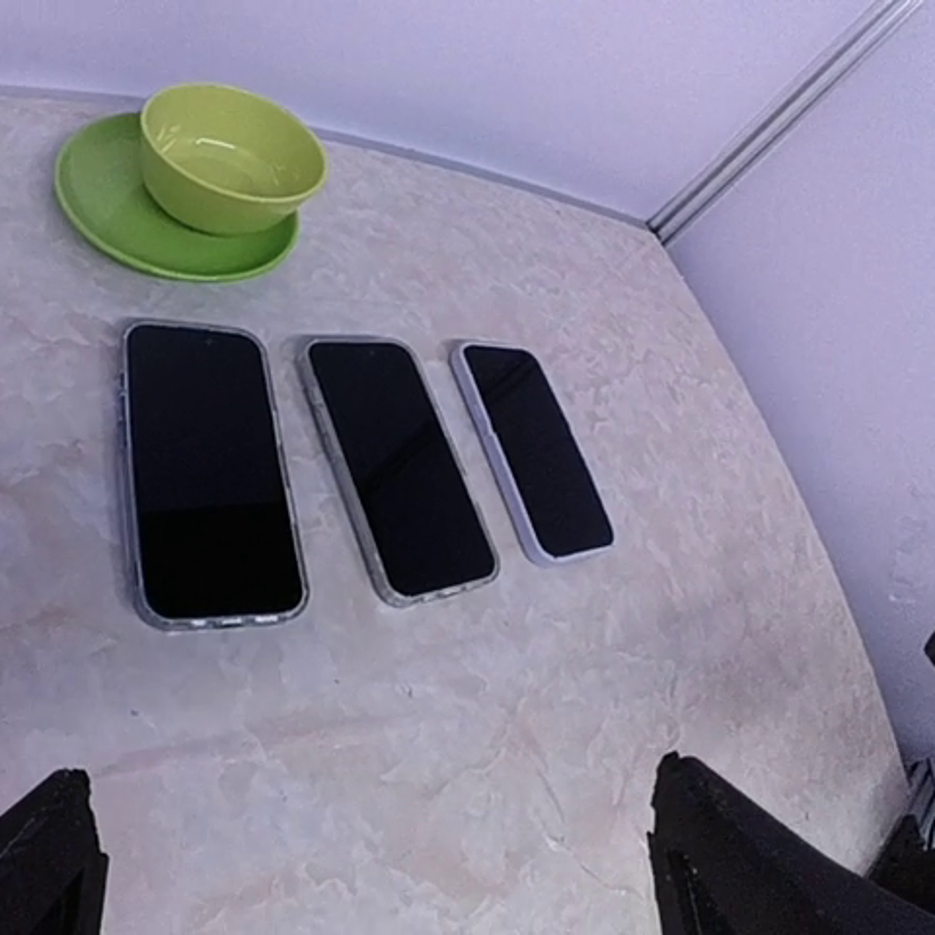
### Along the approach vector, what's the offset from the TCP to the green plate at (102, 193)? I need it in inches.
About 12.6 in along the axis.

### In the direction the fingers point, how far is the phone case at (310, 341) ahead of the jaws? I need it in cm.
Approx. 29.7 cm.

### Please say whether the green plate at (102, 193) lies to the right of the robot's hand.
nope

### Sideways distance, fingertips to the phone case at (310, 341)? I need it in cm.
Something like 3.0 cm to the left.

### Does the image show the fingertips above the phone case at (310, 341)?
Nope.

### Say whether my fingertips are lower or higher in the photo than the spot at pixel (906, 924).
In the photo, the fingertips appear higher than the spot at pixel (906, 924).

